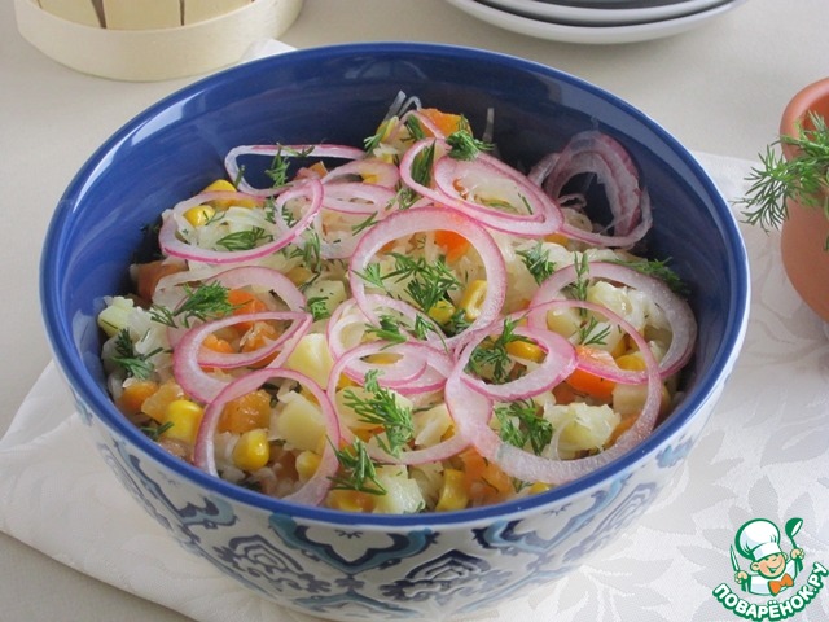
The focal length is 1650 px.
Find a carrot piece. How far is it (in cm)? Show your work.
Pixel: (591, 379)
Endpoints: (587, 346), (597, 398)
Span in the image = √((597 - 587)² + (398 - 346)²) = 53 px
Physical span ≈ 1.4 cm
Depth = focal length × physical span / span in the image = 1650 × 1.4 / 53 = 43.6 cm
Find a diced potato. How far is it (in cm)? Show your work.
Pixel: (588, 428)
Endpoints: (560, 446), (614, 411)
Span in the image = √((614 - 560)² + (446 - 411)²) = 64 px
Physical span ≈ 1.7 cm
Depth = focal length × physical span / span in the image = 1650 × 1.7 / 64 = 43.8 cm
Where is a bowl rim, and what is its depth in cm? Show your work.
Pixel: (362, 518)
Endpoints: (40, 296), (745, 311)
Span in the image = √((745 - 40)² + (311 - 296)²) = 705 px
Physical span ≈ 17.2 cm
Depth = focal length × physical span / span in the image = 1650 × 17.2 / 705 = 40.3 cm
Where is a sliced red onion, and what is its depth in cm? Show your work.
Pixel: (529, 461)
Endpoints: (461, 433), (661, 394)
Span in the image = √((661 - 461)² + (433 - 394)²) = 204 px
Physical span ≈ 5.1 cm
Depth = focal length × physical span / span in the image = 1650 × 5.1 / 204 = 41.2 cm
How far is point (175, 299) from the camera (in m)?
0.468
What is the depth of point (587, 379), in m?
0.439
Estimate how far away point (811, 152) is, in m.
0.500
